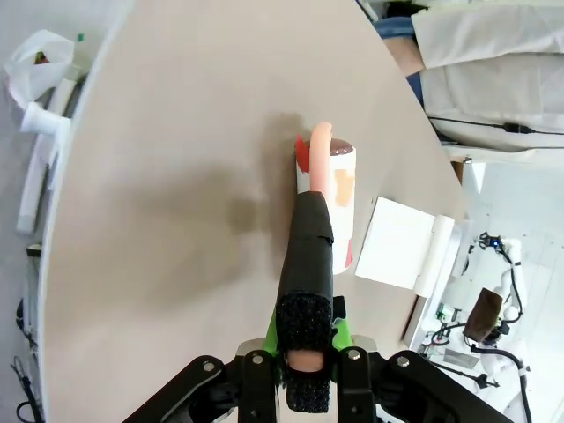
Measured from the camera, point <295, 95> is 0.23 m away.
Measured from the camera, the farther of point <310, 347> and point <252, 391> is point <310, 347>.
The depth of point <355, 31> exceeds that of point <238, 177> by 0.06 m.
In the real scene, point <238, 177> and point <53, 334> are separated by 0.15 m, point to point.
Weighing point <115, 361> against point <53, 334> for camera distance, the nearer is point <53, 334>.
